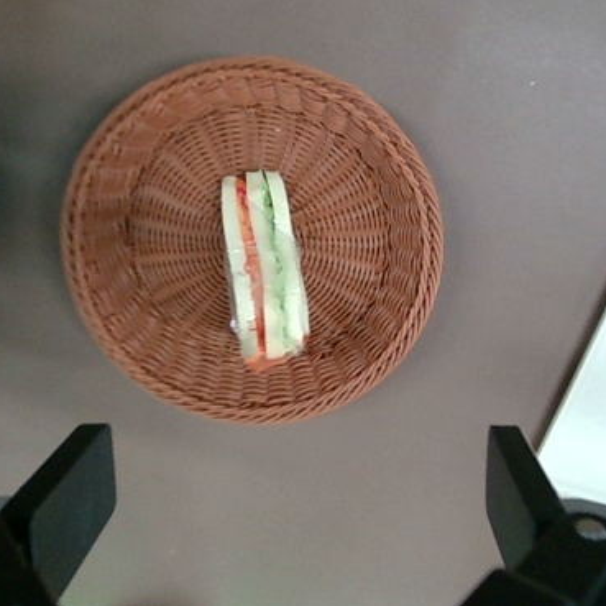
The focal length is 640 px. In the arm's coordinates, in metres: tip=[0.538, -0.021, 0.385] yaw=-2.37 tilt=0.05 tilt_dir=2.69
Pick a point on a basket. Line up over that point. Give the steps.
Basket: at (142, 206)
Where the gripper would land: (326, 198)
Offset right in the picture ≈ -0.153 m
Offset up in the picture ≈ -0.005 m
Picture right, in the arm's axes = (cos(yaw), sin(yaw)) = (cos(-2.37), sin(-2.37)) = (-0.717, -0.697)
Picture up, in the arm's axes = (-sin(yaw), cos(yaw)) = (0.697, -0.717)
Move = offset right · picture right + offset up · picture up = -0.153 · (-0.717, -0.697) + (-0.005) · (0.697, -0.717) = (0.106, 0.110) m
Target = tip + move = (0.538, -0.021) + (0.106, 0.110) = (0.644, 0.089) m
Length of the move = √(0.106² + 0.110²) = 0.153 m
Lined up before the move (within 0.02 m)? 0.153 ≥ 0.02, so no
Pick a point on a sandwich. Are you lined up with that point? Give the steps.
Sandwich: at (270, 303)
Where the gripper would land: (326, 198)
Offset right in the picture ≈ -0.040 m
Offset up in the picture ≈ -0.059 m
Picture right, in the arm's axes = (cos(yaw), sin(yaw)) = (cos(-2.37), sin(-2.37)) = (-0.717, -0.697)
Picture up, in the arm's axes = (-sin(yaw), cos(yaw)) = (0.697, -0.717)
Move = offset right · picture right + offset up · picture up = -0.040 · (-0.717, -0.697) + (-0.059) · (0.697, -0.717) = (-0.012, 0.070) m
Target = tip + move = (0.538, -0.021) + (-0.012, 0.070) = (0.526, 0.049) m
Length of the move = √((-0.012)² + 0.070²) = 0.071 m
Lined up (within 0.02 m)? 0.071 ≥ 0.02, so no
